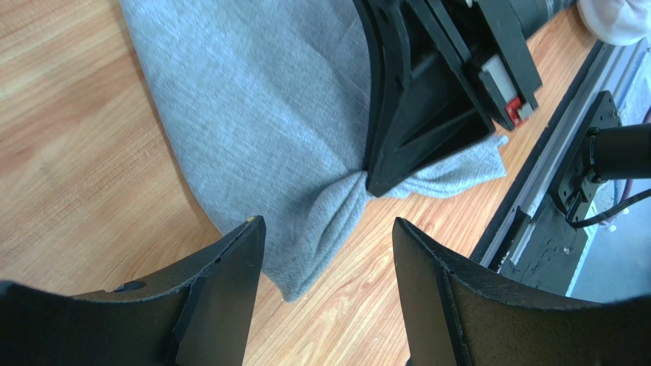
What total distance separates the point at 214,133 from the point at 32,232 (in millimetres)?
89

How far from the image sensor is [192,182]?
17.1 centimetres

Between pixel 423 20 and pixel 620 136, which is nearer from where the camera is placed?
pixel 423 20

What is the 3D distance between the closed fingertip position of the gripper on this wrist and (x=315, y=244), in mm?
41

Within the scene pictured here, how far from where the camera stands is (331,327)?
218 millimetres

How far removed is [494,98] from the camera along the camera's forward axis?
6.09 inches

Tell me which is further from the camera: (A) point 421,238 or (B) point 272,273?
(B) point 272,273

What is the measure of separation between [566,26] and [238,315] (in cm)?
49.5

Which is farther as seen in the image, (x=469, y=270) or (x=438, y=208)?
(x=438, y=208)

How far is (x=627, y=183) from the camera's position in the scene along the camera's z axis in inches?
18.30

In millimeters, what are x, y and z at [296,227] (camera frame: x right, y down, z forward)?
(-19, 24, 192)

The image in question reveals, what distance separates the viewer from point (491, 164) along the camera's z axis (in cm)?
26.4

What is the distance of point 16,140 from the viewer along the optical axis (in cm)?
13.8

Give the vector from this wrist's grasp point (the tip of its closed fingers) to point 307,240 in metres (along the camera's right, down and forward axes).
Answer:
(-0.012, 0.012, 0.037)

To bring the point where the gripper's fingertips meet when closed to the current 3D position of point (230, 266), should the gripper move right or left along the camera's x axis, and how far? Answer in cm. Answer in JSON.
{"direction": "left", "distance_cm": 2.9}

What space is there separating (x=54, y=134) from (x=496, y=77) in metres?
0.199

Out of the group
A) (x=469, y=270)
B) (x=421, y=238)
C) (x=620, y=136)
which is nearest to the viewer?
(x=469, y=270)

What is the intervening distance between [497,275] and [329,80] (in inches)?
6.21

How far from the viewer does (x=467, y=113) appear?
0.560ft

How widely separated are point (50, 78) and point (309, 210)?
13.7cm

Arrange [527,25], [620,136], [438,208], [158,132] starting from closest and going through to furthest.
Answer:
1. [527,25]
2. [158,132]
3. [438,208]
4. [620,136]

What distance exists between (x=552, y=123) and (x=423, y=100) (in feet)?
0.961

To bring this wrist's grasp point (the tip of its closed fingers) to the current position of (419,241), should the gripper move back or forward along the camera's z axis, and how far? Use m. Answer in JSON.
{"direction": "back", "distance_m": 0.036}

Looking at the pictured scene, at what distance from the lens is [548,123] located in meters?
0.372

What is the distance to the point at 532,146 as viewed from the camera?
0.354m

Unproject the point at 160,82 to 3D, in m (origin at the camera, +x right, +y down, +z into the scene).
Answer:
(-0.084, -0.051, 0.162)

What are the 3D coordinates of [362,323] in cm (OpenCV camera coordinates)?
(2.3, 9.6, 23.1)
